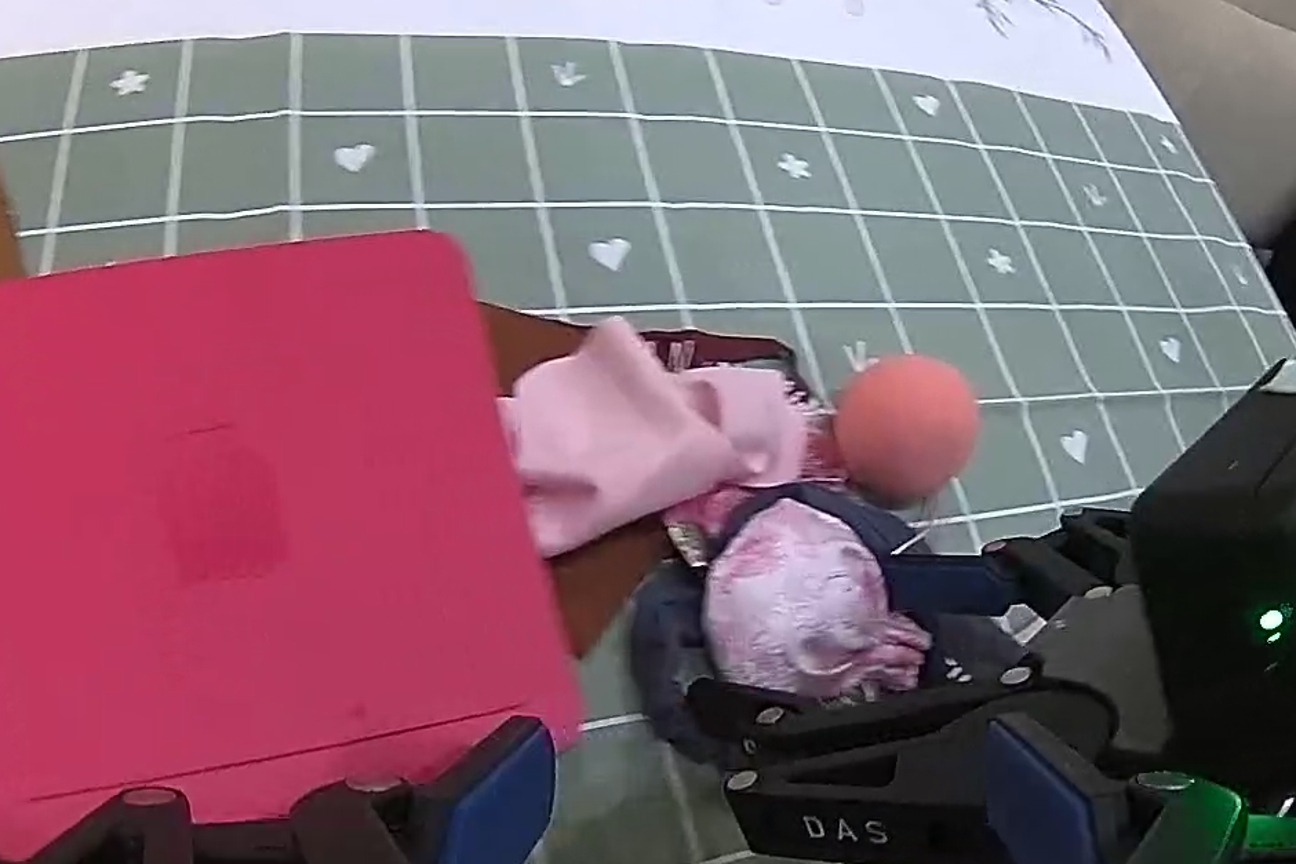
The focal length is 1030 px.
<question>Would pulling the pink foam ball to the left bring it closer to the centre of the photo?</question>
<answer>yes</answer>
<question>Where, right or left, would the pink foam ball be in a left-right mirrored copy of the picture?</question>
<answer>left</answer>
